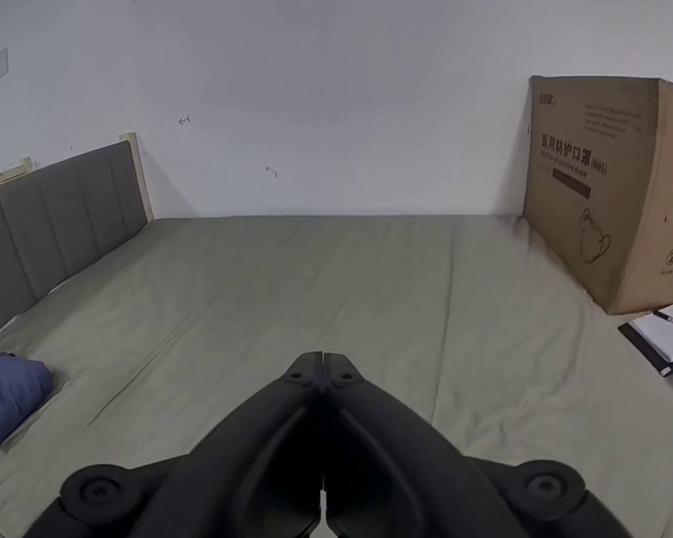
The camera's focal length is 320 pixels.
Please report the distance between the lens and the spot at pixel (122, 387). 464 mm
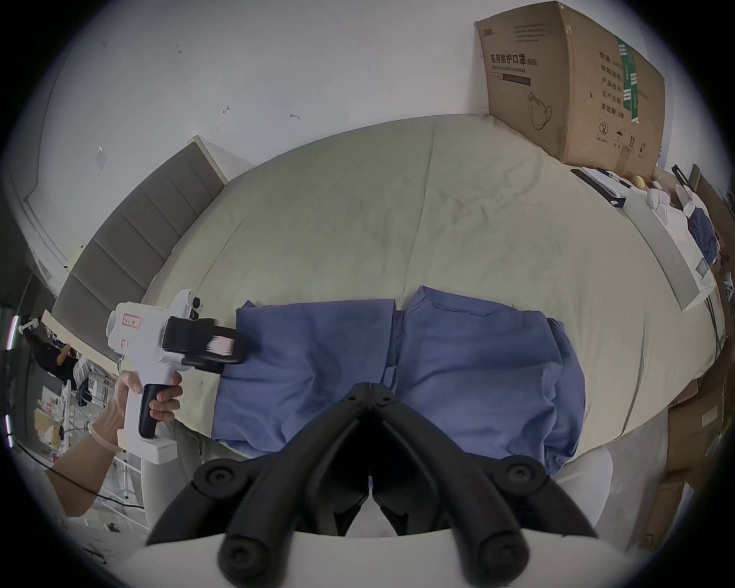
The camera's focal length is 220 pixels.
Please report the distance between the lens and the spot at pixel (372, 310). 237 mm
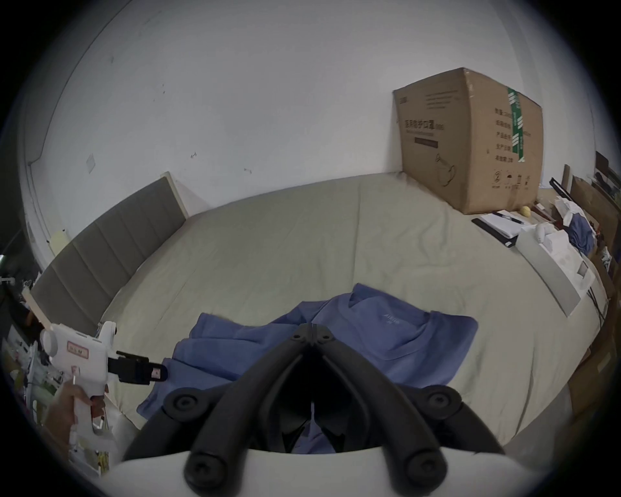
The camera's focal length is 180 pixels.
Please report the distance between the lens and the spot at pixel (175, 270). 555 mm
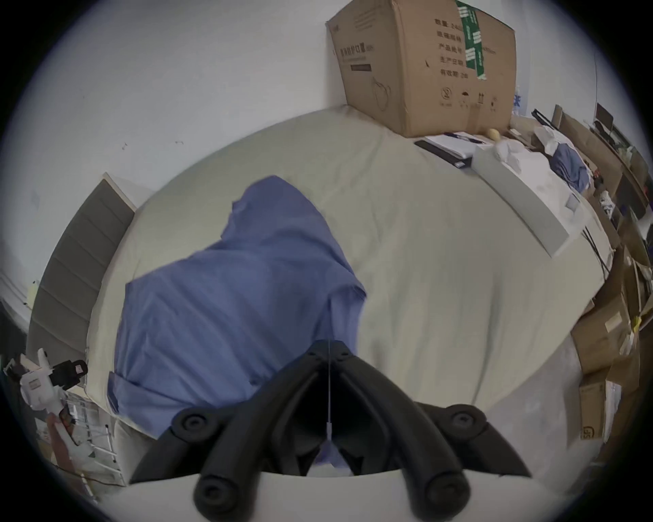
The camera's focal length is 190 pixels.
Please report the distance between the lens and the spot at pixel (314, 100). 765 mm
